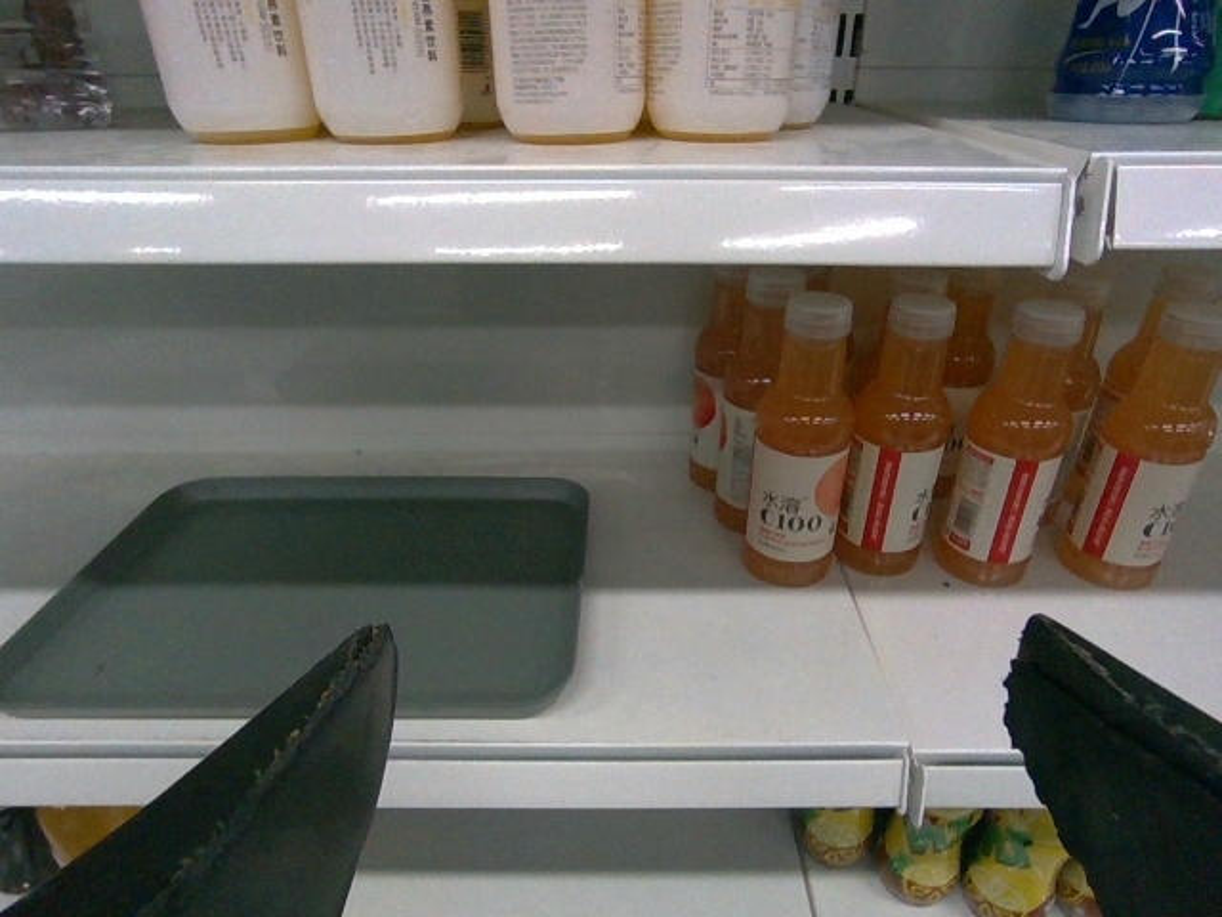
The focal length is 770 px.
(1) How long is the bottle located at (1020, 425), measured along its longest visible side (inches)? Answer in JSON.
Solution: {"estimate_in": 8}
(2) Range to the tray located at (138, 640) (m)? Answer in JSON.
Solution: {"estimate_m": 0.48}
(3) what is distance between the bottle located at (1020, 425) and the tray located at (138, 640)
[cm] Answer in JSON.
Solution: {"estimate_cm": 57}
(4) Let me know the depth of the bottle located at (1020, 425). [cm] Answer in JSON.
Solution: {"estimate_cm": 48}
